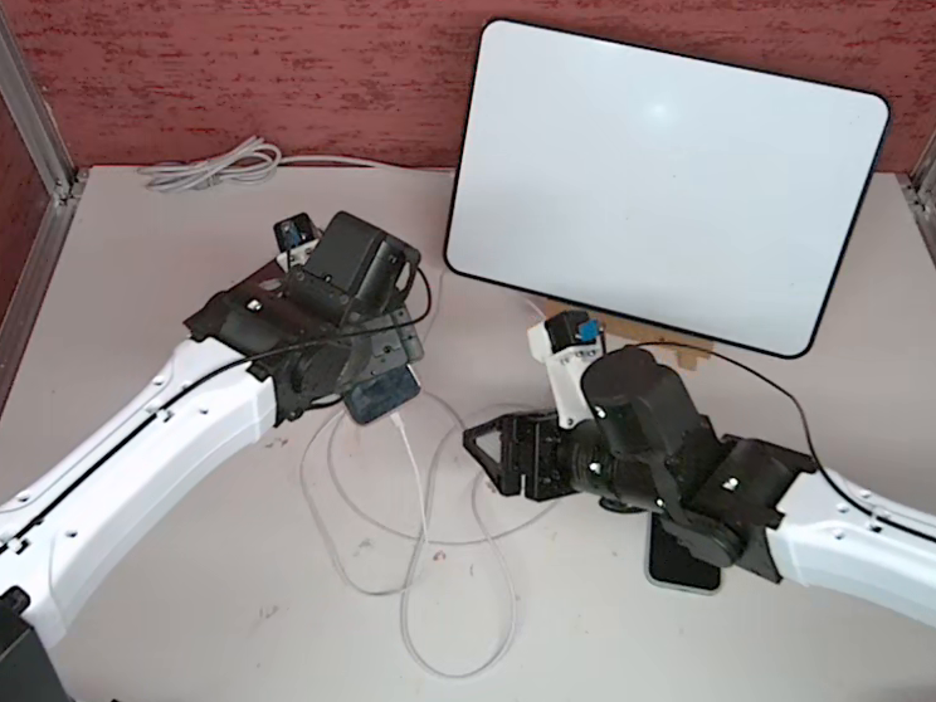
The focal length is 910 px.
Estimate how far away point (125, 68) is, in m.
1.140
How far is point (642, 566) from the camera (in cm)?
89.2
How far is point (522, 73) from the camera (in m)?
0.961
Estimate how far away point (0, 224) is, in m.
1.123
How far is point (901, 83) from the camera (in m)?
1.154
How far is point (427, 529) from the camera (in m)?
0.916
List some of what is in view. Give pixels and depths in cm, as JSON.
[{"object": "white power strip cord", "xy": [253, 154], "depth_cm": 122.0}, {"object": "white board black frame", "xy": [683, 193], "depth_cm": 91.8}]
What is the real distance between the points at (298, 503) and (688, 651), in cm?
40.6
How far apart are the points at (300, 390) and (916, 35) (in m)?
0.917
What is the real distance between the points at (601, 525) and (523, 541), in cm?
8.1
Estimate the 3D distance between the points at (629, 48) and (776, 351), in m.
0.367
